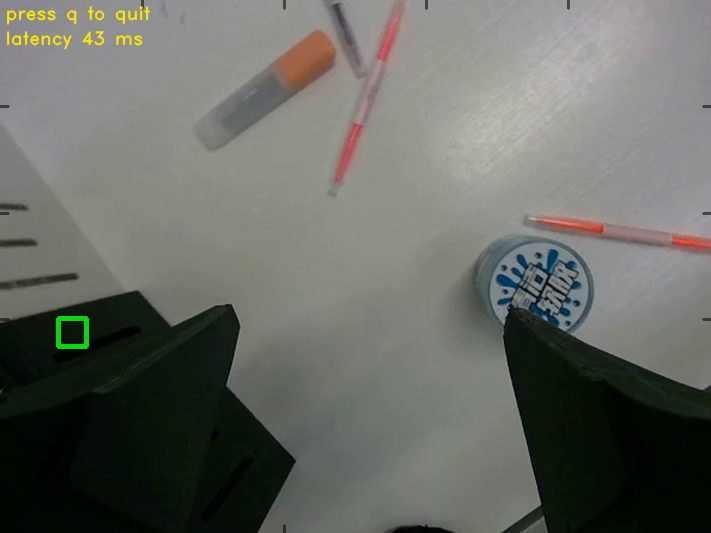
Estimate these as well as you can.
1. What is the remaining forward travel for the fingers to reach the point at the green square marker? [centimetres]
7.0 cm
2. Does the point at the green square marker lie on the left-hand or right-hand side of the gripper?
left
